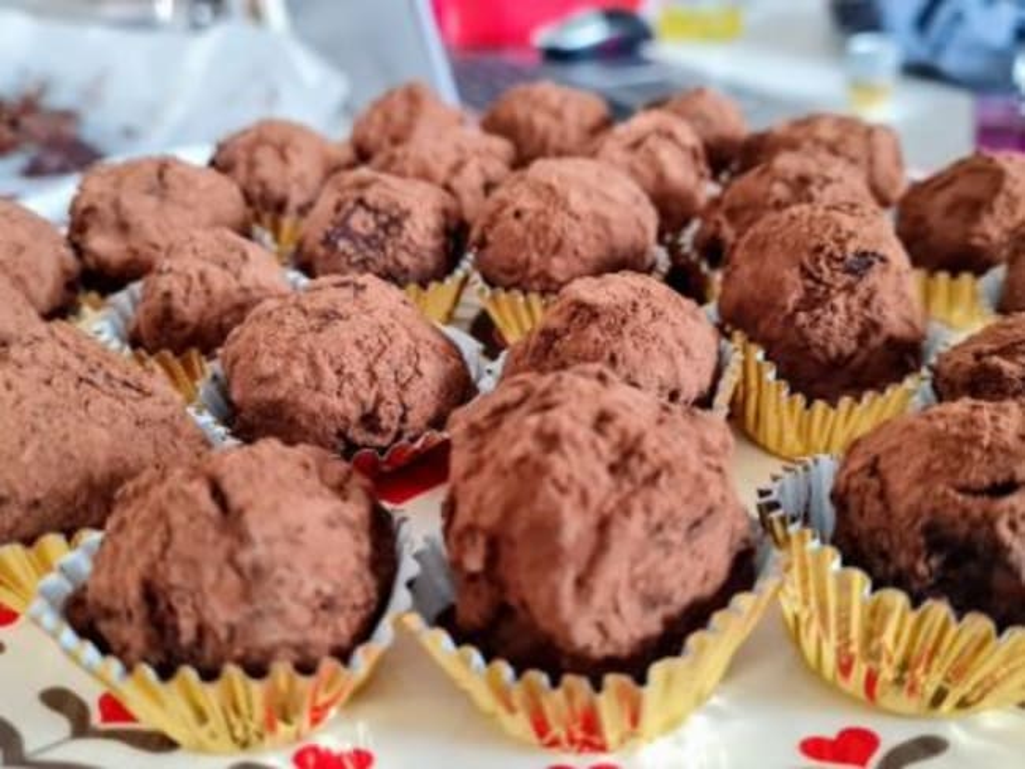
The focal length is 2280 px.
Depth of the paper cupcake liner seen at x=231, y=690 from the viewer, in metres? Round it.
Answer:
Around 0.24 m.
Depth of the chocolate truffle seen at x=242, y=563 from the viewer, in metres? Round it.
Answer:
Around 0.24 m.
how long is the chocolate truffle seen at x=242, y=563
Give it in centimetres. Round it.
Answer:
Best guess, 3 cm.
